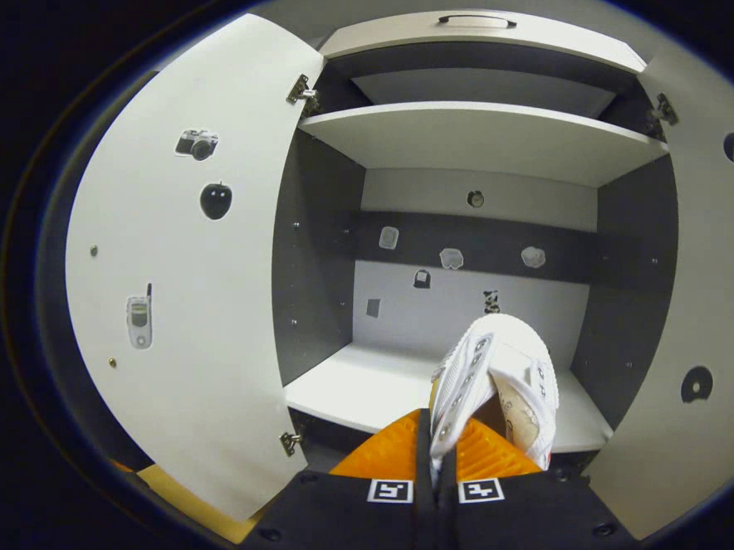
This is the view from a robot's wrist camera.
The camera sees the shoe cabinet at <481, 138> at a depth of 11.9 in.
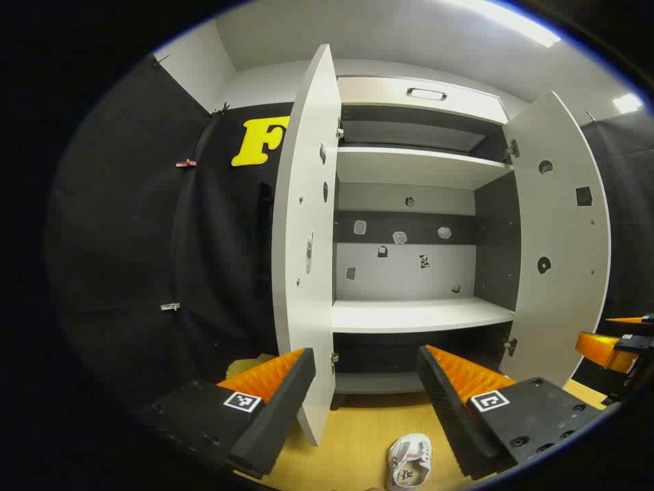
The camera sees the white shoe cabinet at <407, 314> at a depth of 19.4 in.
